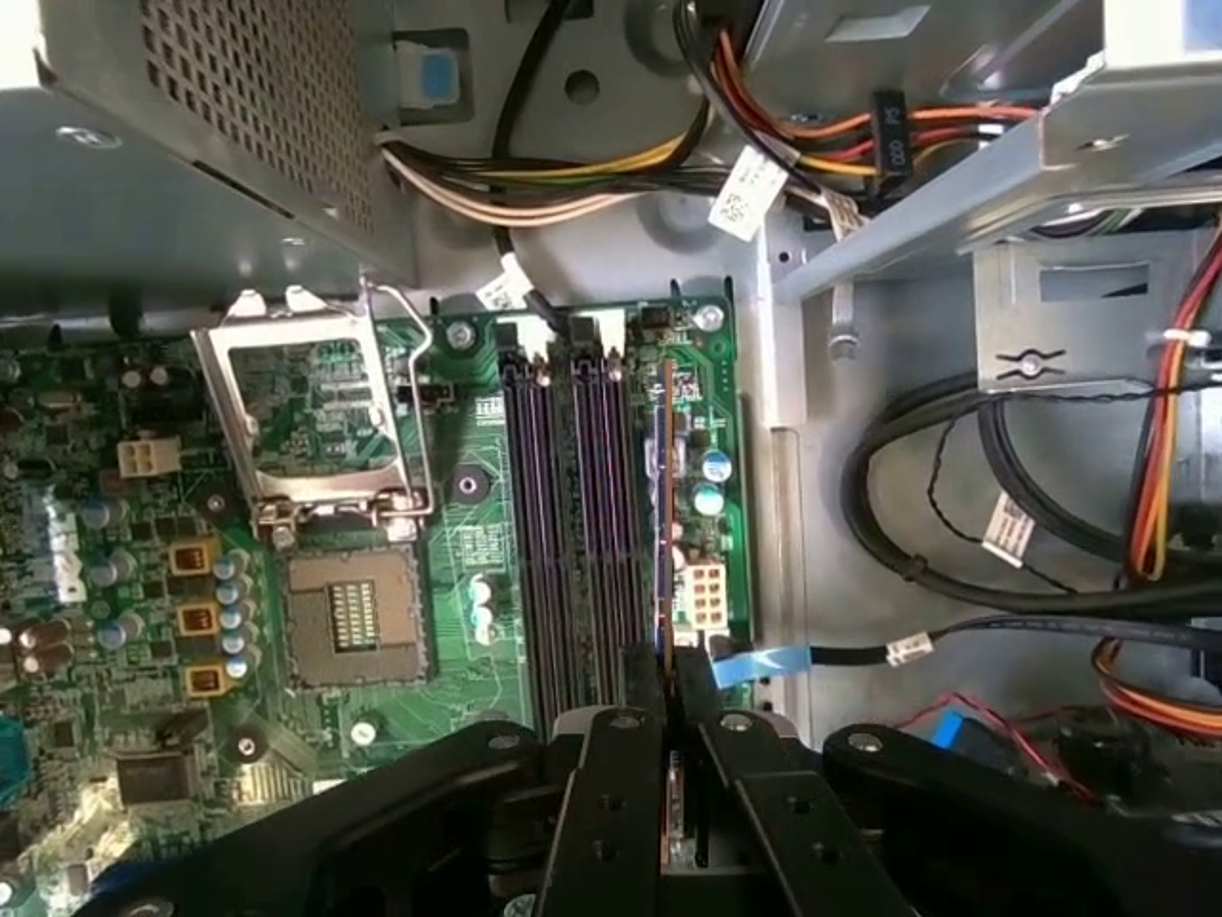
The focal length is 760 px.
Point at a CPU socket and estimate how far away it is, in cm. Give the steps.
Position in the image: (346, 612)
Endpoints: (289, 623), (418, 614)
Size in the image = √((418 − 289)² + (623 − 614)²) = 129 px
Actual size ≈ 3.9 cm
Depth = focal length × actual size ÷ size in the image = 760 × 3.9 ÷ 129 = 23.0 cm
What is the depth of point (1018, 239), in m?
0.176
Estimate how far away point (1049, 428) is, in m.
0.234
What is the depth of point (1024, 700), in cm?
24.3
